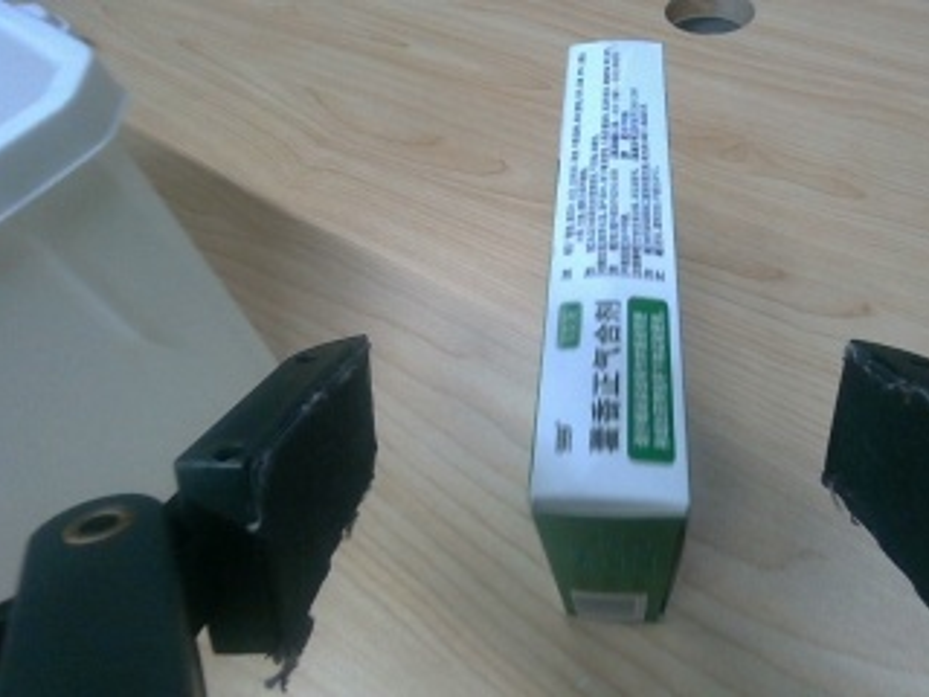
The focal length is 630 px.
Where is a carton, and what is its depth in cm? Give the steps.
Position in the image: (616, 291)
Opposite edges: (544, 332), (680, 332)
Apparent size = 680 - 544 = 136 px
Real size ~ 2.7 cm
Distance from the camera = focal length * real size / apparent size = 630 * 2.7 / 136 = 12.5 cm
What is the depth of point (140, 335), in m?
0.168
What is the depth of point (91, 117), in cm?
13.1
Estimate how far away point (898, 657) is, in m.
0.169
